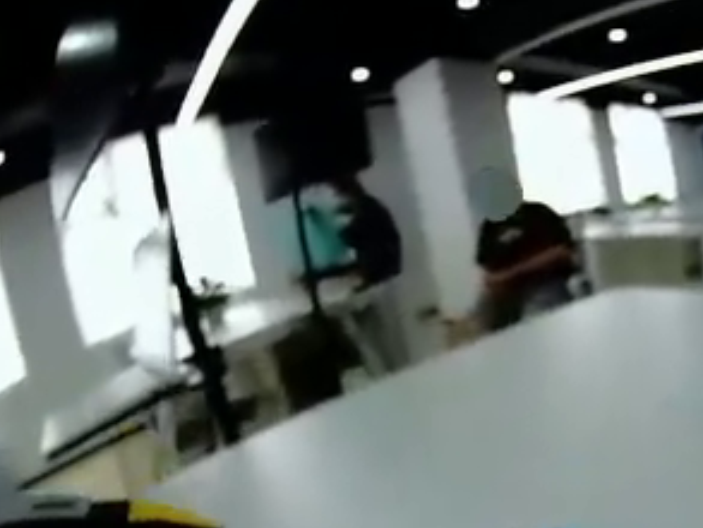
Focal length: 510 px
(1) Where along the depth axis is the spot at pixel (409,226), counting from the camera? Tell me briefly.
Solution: The camera is separated from the spot at pixel (409,226) by 174.3 inches.
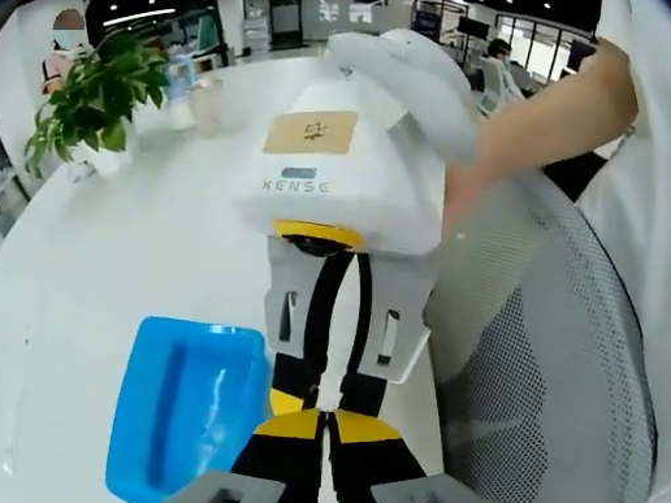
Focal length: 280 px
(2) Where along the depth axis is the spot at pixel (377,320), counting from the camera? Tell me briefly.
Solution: The camera is separated from the spot at pixel (377,320) by 4.8 inches.
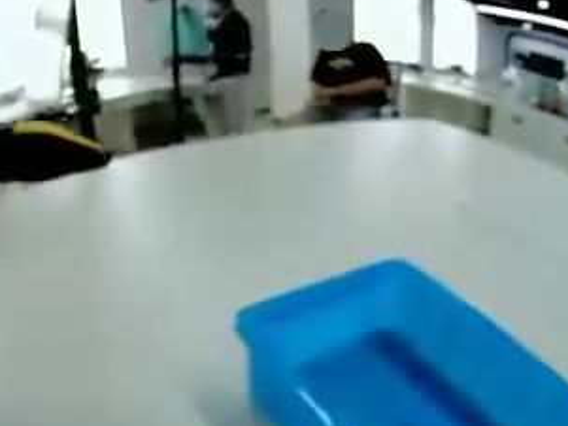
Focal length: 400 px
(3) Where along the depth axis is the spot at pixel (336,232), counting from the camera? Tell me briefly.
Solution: The camera is separated from the spot at pixel (336,232) by 16.0 inches.
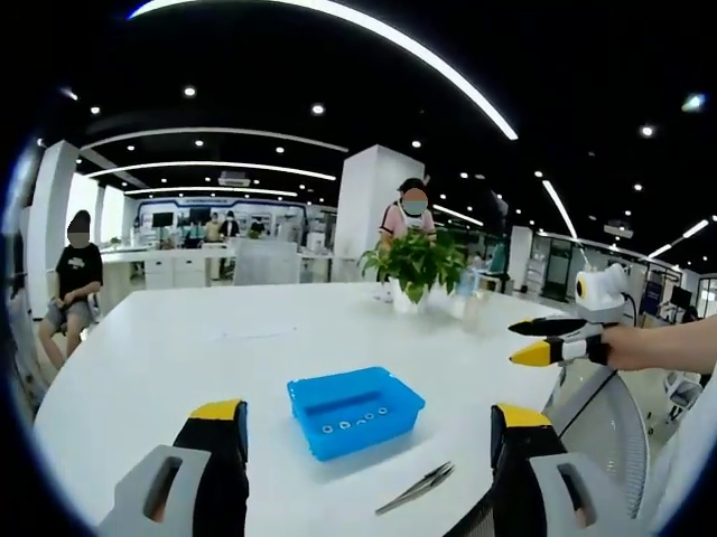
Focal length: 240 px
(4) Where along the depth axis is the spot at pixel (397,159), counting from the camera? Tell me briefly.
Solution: The camera is separated from the spot at pixel (397,159) by 120.1 inches.
